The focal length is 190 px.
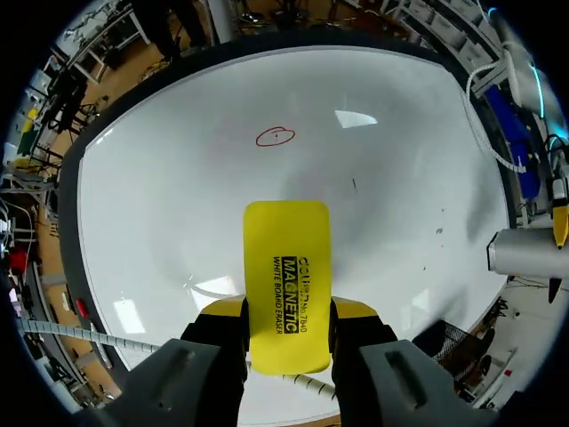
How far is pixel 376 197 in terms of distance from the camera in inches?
7.64

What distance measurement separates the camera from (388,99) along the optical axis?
205 millimetres

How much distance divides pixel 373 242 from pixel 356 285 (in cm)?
5.1

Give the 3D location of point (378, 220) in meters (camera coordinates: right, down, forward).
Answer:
(0.099, 0.003, 0.192)

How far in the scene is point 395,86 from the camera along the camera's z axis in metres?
0.208

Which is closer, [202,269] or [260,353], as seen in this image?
[260,353]

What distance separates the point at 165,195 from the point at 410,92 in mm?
390

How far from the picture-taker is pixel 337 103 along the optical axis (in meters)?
0.201

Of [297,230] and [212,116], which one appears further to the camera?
[212,116]

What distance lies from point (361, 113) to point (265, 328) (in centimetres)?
24.7

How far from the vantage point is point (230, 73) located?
199 millimetres

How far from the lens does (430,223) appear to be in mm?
195

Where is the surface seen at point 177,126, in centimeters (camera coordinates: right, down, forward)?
(-14.6, -11.9, 19.2)

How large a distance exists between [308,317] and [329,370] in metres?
0.174

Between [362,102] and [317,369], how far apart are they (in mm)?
281

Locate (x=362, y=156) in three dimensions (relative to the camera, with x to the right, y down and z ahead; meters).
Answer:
(0.084, -0.071, 0.197)

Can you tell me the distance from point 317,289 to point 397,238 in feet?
0.496

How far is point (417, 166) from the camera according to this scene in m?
0.199

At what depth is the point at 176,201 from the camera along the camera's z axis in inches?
7.31

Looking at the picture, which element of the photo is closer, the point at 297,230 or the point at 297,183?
the point at 297,230

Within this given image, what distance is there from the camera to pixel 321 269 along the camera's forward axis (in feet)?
0.307
